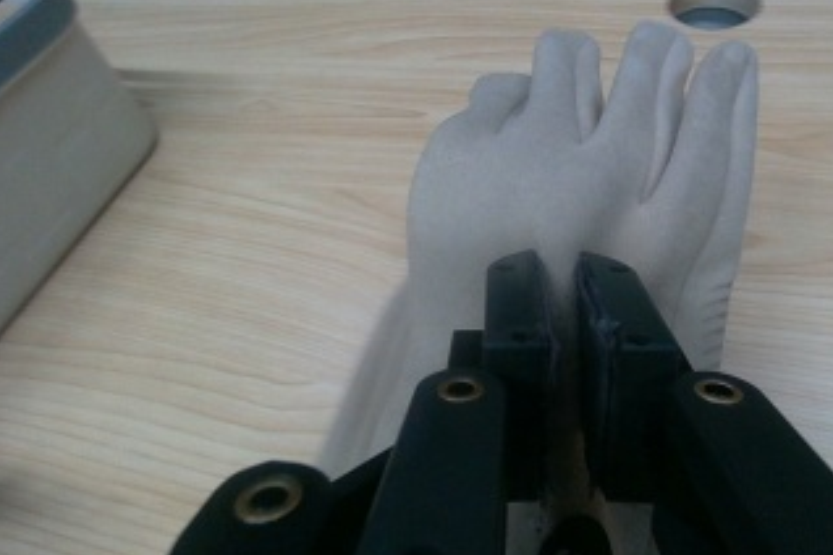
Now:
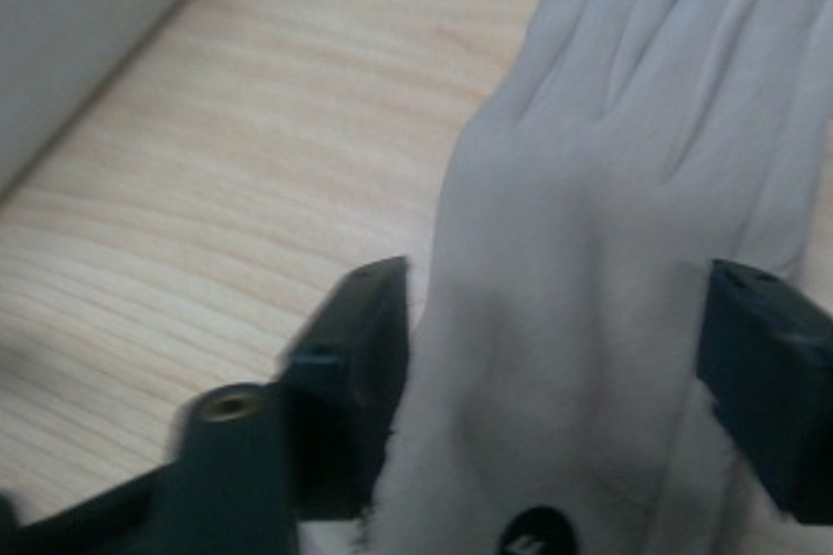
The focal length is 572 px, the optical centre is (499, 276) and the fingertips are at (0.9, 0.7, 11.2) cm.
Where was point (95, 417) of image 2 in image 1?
[75, 527]
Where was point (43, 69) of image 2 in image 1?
[19, 247]
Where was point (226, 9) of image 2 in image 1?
[167, 181]
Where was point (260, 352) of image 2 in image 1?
[213, 458]
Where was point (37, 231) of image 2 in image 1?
[14, 380]
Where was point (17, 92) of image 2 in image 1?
out of view
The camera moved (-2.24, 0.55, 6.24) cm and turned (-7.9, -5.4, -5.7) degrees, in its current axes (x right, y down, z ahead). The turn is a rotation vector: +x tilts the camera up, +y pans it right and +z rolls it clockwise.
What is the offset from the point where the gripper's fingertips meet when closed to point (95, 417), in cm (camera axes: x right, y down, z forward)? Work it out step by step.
Match in image 1: (75, 527)
Lens distortion: small
Without the rotation = (75, 527) rotated by (7.9, 5.4, 5.7) degrees = (152, 390)
Shift in x = 152 - 95 = 57 px
Pixels from centre = 152 - 499 = -347 px
Depth = (focal length × move right - pixels from centre × move ahead) / shift = (572 × (-2.24) - (-347) × 6.24) / 57 = (-1281.28 - (-2165.28)) / 57 = 884 / 57 = 15.5 cm
Right of the camera = (x - centre x) × depth / focal length = (95 - 499) × 15.5 / 572 = -10.9 cm
Down from the camera = (y - centre y) × depth / focal length = (417 - 276) × 15.5 / 572 = 3.8 cm
From the fingertips = (right, down, depth) - fingertips = (-10.9, 3.8, 15.5) - (0.9, 0.7, 11.2) = (-11.8, 3.1, 4.3) cm
Between the fingers? no
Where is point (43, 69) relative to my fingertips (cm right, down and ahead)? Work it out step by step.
Match in image 1: (19, 247)
Lens distortion: small
Without the rotation = (19, 247) rotated by (7.9, 5.4, 5.7) degrees = (104, 129)
Shift in x = 104 - 43 = 61 px
Pixels from centre = 104 - 499 = -395 px
Depth = (focal length × move right - pixels from centre × move ahead) / shift = (572 × (-2.24) - (-395) × 6.24) / 61 = (-1281.28 - (-2464.8)) / 61 = 1183.52 / 61 = 19.4 cm
Right of the camera ≈ -15.7 cm
Down from the camera ≈ -7.1 cm
From the fingertips = (right, down, depth) - fingertips = (-15.7, -7.1, 19.4) - (0.9, 0.7, 11.2) = (-16.6, -7.8, 8.2) cm
Between the fingers? no
